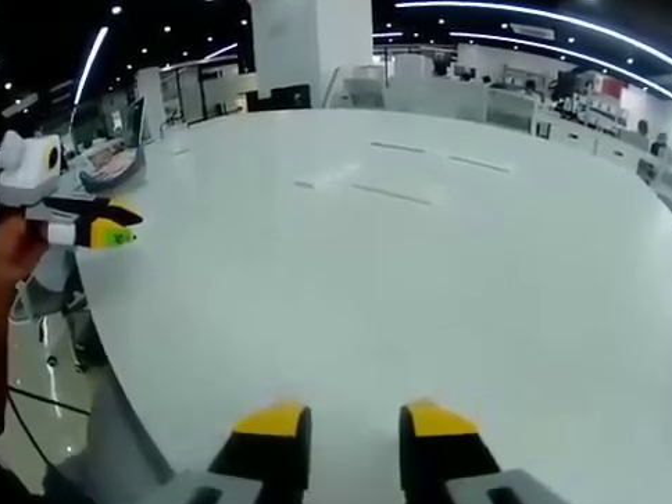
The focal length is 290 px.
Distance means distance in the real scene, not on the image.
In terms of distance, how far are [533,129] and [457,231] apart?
1.997 m

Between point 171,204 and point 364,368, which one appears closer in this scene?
point 364,368

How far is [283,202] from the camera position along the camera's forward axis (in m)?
0.373

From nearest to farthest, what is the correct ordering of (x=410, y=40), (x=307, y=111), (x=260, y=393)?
(x=260, y=393) < (x=307, y=111) < (x=410, y=40)

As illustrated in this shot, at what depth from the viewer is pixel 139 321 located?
203mm

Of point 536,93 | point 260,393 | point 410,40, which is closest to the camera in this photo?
point 260,393

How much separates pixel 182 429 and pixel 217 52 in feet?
22.171

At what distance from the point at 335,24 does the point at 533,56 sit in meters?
4.754

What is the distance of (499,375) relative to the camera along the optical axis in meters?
0.144

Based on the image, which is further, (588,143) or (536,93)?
(536,93)

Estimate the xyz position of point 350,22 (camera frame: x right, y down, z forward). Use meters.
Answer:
(0.111, -2.400, 2.375)

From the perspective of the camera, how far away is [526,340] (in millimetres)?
161

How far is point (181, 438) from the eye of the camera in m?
0.123

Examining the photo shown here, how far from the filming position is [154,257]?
0.286 metres

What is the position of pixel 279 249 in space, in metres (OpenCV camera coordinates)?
(-0.054, -0.003, 0.278)

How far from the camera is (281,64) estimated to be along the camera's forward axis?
8.089ft

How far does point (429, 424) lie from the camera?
0.081m

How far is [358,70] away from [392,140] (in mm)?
2099

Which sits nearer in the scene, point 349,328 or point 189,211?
point 349,328

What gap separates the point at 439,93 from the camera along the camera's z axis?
1146mm

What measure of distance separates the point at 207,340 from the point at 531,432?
0.211 meters

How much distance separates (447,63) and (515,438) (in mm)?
6672

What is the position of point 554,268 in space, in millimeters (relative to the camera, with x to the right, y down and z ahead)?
(205, 14, 221)
